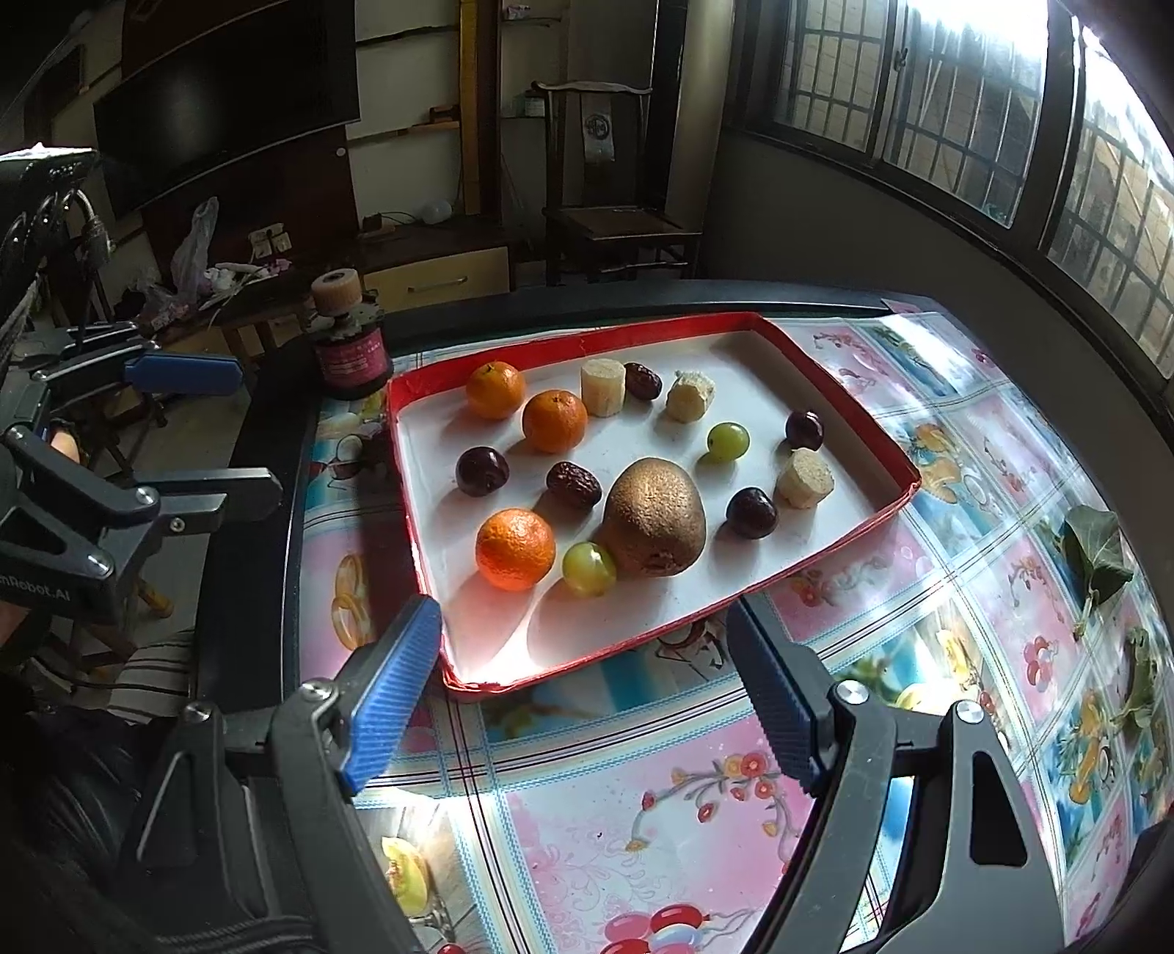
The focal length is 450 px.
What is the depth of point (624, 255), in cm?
134.7
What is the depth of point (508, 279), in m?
1.655
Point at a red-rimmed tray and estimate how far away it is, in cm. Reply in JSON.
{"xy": [814, 373], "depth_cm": 30.3}
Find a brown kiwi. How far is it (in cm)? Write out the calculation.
Location: (655, 516)
Endpoints: (604, 506), (706, 530)
Apparent size = sqrt((706 - 604)**2 + (530 - 506)**2) = 105 px
Real size ~ 4.7 cm
Distance from the camera = focal length * real size / apparent size = 450 * 4.7 / 105 = 20.1 cm
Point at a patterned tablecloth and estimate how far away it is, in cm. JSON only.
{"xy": [661, 793], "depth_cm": 15.1}
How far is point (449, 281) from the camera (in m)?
1.568
